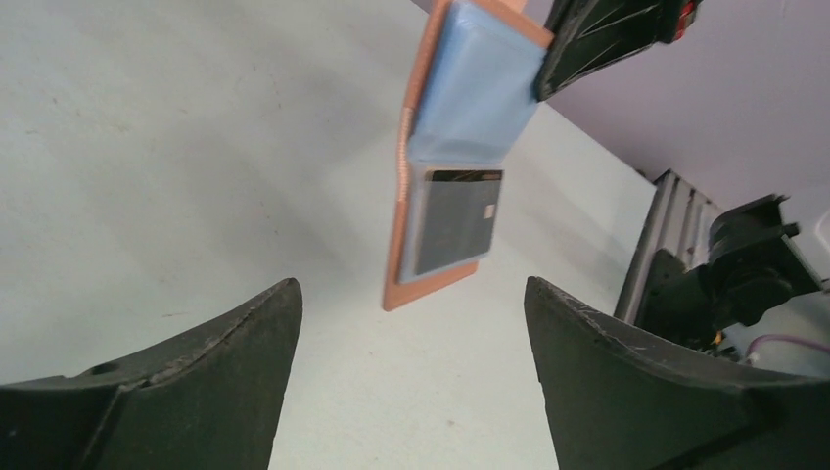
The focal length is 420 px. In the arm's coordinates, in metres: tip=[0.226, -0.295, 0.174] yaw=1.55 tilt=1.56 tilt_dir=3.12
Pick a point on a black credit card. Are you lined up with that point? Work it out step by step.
Black credit card: at (462, 190)
Where the gripper would land if lowered vertically: (321, 416)
Error right in the picture: about 0.036 m
Error up in the picture: about 0.083 m
Picture right, in the arm's axes = (cos(yaw), sin(yaw)) = (cos(1.55), sin(1.55)) = (0.021, 1.000)
Picture up, in the arm's axes = (-sin(yaw), cos(yaw)) = (-1.000, 0.021)
Move = error right * picture right + error up * picture up = 0.036 * (0.021, 1.000) + 0.083 * (-1.000, 0.021) = (-0.082, 0.038) m
New position = tip + move = (0.226, -0.295) + (-0.082, 0.038) = (0.144, -0.257) m
Length of the move = sqrt((-0.082)^2 + 0.038^2) = 0.090 m
Lined up (within 0.02 m)? 0.090 >= 0.02, so no
